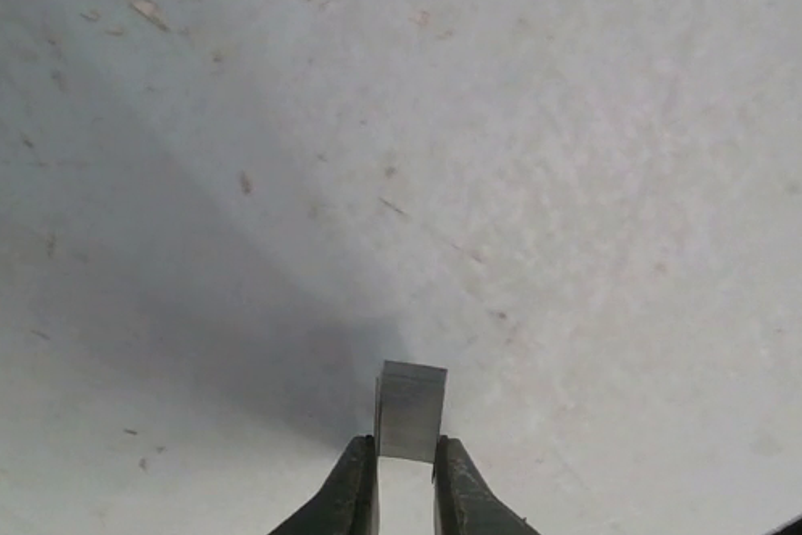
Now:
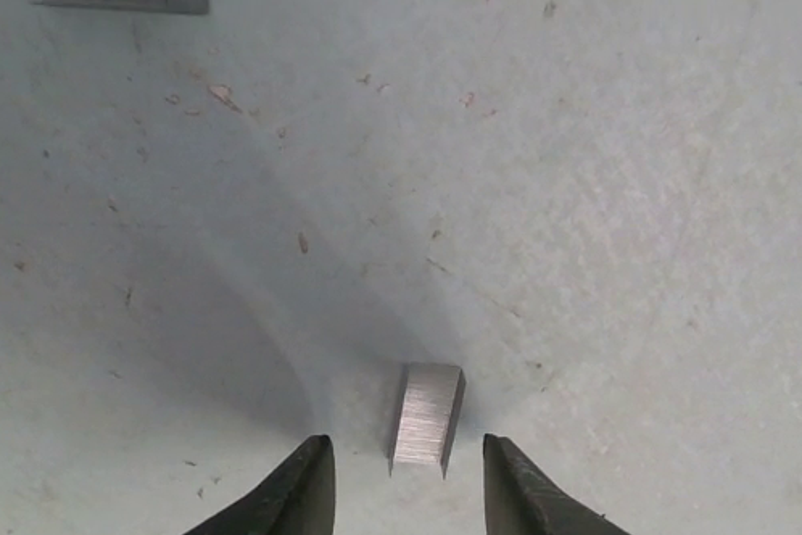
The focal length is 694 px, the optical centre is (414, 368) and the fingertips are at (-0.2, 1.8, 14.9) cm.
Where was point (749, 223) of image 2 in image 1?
[719, 157]
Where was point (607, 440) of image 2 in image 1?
[575, 395]
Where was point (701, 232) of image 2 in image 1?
[670, 168]
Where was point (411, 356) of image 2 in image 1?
[368, 309]
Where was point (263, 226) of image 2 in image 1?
[200, 163]
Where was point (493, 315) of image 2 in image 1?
[453, 260]
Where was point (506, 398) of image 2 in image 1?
[469, 352]
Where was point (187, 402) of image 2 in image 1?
[124, 363]
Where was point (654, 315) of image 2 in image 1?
[622, 258]
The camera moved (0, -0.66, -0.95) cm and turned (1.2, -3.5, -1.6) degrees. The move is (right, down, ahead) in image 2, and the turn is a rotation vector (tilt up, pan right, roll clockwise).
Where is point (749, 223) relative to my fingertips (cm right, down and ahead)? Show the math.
Same point in image 1: (719, 157)
Lens distortion: small
Corrected for the turn = (719, 157) rotated by (-1.2, 3.5, 1.6) degrees = (775, 176)
Disparity in y = 176 − 223 = -47 px
Pixels from centre = 176 − 368 = -192 px
Depth = (focal length × move down − pixels from centre × move ahead) ÷ disparity = (694 × (-0.66) − (-192) × (-0.95)) ÷ (-47) = (-458.04 − 182.4) ÷ (-47) = -640.44 ÷ (-47) = 13.6 cm
Right of the camera = (x − centre x) × depth ÷ focal length = (749 − 414) × 13.6 ÷ 694 = 6.6 cm
Down from the camera = (y − centre y) × depth ÷ focal length = (223 − 368) × 13.6 ÷ 694 = -2.8 cm
From the fingertips = (right, down, depth) − fingertips = (6.6, -2.8, 13.6) − (-0.2, 1.8, 14.9) = (6.8, -4.6, -1.3) cm
Between the fingers? no
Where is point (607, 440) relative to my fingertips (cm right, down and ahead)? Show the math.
Same point in image 1: (575, 395)
Lens distortion: small
Corrected for the turn = (575, 395) rotated by (-1.2, 3.5, 1.6) degrees = (620, 415)
Disparity in y = 415 − 440 = -25 px
Pixels from centre = 415 − 368 = 47 px
Depth = (focal length × move down − pixels from centre × move ahead) ÷ disparity = (694 × (-0.66) − 47 × (-0.95)) ÷ (-25) = (-458.04 − (-44.65)) ÷ (-25) = -413.39 ÷ (-25) = 16.5 cm
Right of the camera = (x − centre x) × depth ÷ focal length = (607 − 414) × 16.5 ÷ 694 = 4.6 cm
Down from the camera = (y − centre y) × depth ÷ focal length = (440 − 368) × 16.5 ÷ 694 = 1.7 cm
From the fingertips = (right, down, depth) − fingertips = (4.6, 1.7, 16.5) − (-0.2, 1.8, 14.9) = (4.8, -0.1, 1.6) cm
Between the fingers? maybe
